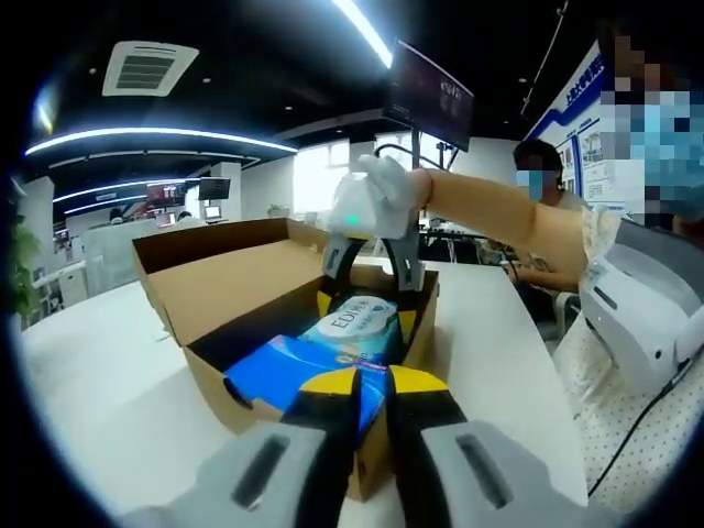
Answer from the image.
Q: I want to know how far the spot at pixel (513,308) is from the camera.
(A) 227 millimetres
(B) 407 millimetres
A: B
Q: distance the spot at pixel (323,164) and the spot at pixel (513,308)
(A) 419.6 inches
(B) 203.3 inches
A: B
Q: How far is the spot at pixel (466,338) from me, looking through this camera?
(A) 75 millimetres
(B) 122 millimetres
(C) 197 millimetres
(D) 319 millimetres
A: D
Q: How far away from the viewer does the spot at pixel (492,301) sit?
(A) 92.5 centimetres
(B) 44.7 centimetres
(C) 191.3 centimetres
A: B
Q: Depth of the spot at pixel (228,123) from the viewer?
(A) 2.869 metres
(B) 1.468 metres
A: A
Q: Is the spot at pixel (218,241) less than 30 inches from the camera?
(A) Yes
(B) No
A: A
